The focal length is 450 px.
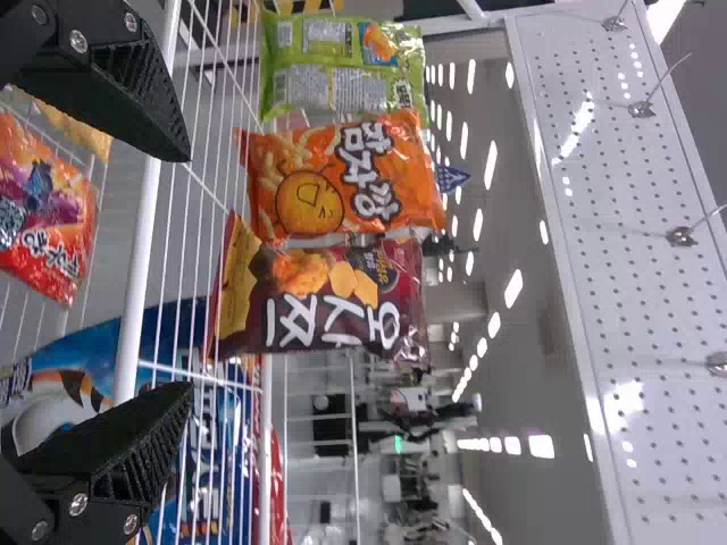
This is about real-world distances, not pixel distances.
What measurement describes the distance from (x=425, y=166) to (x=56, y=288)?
1.512ft

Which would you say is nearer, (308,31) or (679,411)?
(679,411)

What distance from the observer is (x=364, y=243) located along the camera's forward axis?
0.518 meters

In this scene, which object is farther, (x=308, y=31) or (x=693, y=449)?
(x=308, y=31)

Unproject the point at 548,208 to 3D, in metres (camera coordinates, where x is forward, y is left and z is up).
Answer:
(0.536, -0.216, 0.074)

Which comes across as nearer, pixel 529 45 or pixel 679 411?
pixel 679 411

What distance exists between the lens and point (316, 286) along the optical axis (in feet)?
1.423

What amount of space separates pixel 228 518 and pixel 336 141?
1.380 ft

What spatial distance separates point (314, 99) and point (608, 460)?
0.531 m

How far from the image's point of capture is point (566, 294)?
0.502 m

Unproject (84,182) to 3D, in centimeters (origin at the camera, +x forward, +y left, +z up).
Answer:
(57.0, 36.4, 11.3)

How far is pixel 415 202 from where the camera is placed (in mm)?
514

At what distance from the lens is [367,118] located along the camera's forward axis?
0.596 m

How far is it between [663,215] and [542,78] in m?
0.238

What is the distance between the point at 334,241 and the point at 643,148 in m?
0.397

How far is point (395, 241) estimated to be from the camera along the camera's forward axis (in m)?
0.538

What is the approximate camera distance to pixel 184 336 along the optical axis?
455 mm

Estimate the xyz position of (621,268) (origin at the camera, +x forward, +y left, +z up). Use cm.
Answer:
(50.7, -28.8, 0.2)

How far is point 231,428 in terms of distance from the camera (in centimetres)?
46.5

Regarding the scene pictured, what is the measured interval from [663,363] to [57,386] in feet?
1.995

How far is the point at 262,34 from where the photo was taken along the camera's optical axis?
0.602m
